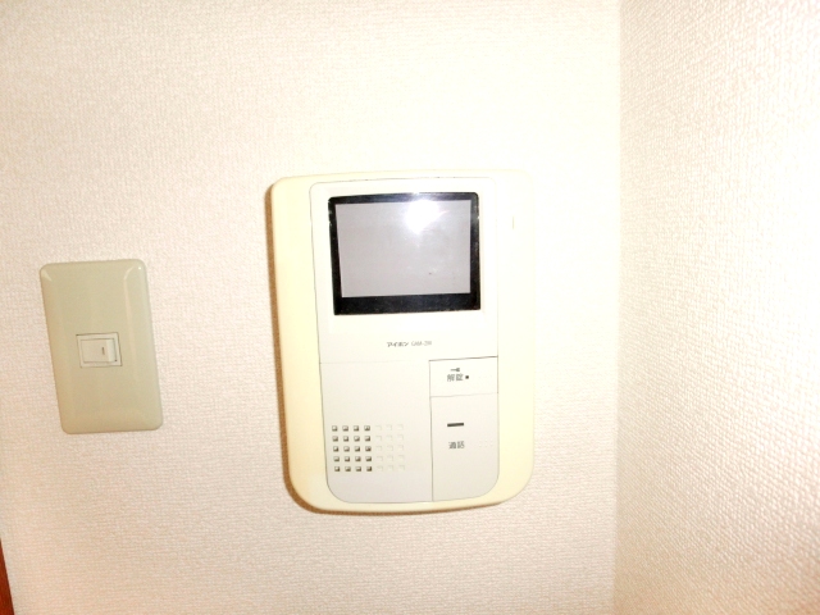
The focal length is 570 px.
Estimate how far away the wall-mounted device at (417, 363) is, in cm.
37.6
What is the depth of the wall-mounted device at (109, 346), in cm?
38.8
